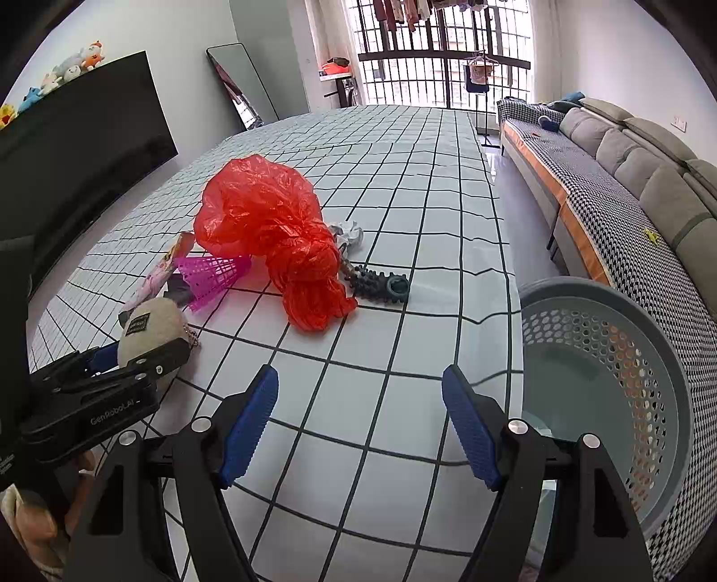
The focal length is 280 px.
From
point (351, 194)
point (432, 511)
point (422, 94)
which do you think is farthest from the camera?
point (422, 94)

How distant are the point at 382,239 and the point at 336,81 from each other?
3239mm

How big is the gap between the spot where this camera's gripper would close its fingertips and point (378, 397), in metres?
0.027

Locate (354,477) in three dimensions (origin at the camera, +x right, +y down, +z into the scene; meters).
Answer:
(-0.003, 0.087, 0.121)

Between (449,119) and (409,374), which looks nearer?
(409,374)

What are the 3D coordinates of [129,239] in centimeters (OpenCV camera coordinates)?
(-46.8, -13.5, 39.9)

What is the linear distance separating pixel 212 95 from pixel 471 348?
2349 millimetres

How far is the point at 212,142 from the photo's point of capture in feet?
5.112

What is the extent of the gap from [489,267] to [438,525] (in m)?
0.183

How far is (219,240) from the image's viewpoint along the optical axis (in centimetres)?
17.5

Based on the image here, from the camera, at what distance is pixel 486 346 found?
0.152 m

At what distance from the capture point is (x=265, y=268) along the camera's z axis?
0.795 feet

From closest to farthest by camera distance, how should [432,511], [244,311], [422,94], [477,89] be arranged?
[432,511]
[244,311]
[477,89]
[422,94]

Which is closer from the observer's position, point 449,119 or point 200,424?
point 200,424

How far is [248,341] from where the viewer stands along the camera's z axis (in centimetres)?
18.9

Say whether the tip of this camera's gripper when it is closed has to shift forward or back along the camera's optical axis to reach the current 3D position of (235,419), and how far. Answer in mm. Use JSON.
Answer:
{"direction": "back", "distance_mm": 53}

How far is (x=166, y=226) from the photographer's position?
1.226ft

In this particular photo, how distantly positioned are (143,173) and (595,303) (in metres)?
1.860

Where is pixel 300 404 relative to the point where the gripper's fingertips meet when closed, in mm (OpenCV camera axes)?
(-36, 22, 24)

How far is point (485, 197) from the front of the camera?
0.280m

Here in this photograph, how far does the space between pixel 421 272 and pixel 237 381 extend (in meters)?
0.157

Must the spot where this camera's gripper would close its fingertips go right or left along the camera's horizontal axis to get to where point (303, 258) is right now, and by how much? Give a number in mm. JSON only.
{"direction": "left", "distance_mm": 34}

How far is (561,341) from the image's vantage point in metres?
0.258

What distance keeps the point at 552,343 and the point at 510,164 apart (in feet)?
8.713

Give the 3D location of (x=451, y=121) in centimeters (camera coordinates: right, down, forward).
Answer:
(23.3, -46.7, 55.9)

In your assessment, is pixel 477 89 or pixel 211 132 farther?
pixel 477 89

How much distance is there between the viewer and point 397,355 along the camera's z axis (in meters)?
0.166
